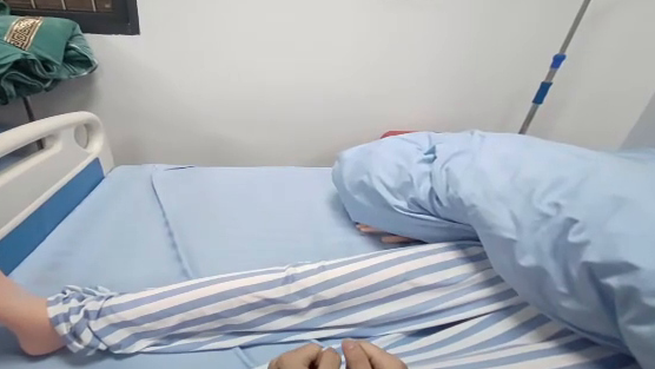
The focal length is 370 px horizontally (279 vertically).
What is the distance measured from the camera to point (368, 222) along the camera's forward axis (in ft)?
2.78

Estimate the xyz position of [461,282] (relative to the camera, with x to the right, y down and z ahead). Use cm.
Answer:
(19.6, 18.9, 61.3)

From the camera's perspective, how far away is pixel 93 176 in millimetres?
889

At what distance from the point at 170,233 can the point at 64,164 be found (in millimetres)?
318

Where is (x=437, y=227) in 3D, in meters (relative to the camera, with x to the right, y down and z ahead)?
(0.193, 0.096, 0.715)

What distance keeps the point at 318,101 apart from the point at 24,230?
1050mm

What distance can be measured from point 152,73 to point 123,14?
27.3 cm

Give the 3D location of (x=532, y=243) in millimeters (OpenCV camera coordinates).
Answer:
(245, 90, 502)

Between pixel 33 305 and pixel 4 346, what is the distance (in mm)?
108

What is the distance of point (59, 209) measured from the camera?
741 millimetres

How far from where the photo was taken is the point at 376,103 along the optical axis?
1418 mm

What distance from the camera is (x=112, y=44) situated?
46.63 inches

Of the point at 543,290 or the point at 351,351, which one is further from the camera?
the point at 543,290

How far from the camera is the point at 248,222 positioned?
83.7 centimetres

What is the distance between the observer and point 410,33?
51.68 inches

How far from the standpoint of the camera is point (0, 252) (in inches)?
22.45

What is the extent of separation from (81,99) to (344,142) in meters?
1.09

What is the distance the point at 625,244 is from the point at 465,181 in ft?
0.72

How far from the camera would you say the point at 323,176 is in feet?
3.55
